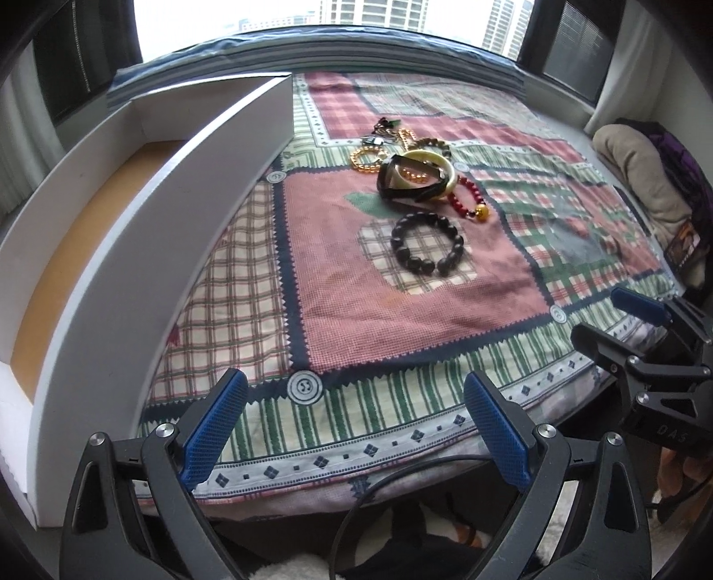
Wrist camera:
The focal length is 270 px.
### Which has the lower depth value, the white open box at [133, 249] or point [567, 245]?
The white open box at [133, 249].

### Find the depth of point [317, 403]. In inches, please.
6.7 inches.

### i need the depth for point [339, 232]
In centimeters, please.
25.3 centimeters.

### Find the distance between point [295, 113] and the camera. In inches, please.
15.1 inches.

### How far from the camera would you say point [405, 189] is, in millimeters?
262 millimeters.

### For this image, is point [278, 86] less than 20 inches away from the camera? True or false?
True.

